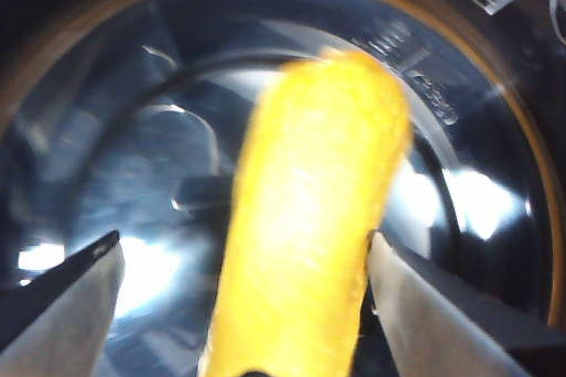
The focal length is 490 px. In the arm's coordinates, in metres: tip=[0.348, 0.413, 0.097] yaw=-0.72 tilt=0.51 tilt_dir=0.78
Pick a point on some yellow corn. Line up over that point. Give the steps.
Yellow corn: pixel (312, 249)
Spot straight below the gripper: (247, 243)
Offset right in the picture: about 0.015 m
Offset up in the picture: about 0.000 m
Picture right, in the arm's axes = (cos(yaw), sin(yaw)) = (cos(-0.72), sin(-0.72)) = (0.752, -0.659)
Picture up, in the arm's axes = (-sin(yaw), cos(yaw)) = (0.659, 0.752)
Move = offset right * picture right + offset up * picture up = 0.015 * (0.752, -0.659) + 0.000 * (0.659, 0.752) = (0.011, -0.010) m
Goal = tip + move = (0.348, 0.413) + (0.011, -0.010) = (0.359, 0.403) m
Length of the move = sqrt(0.011^2 + (-0.010)^2) = 0.015 m
Already lined up (within 0.02 m)? 0.015 < 0.02, so yes
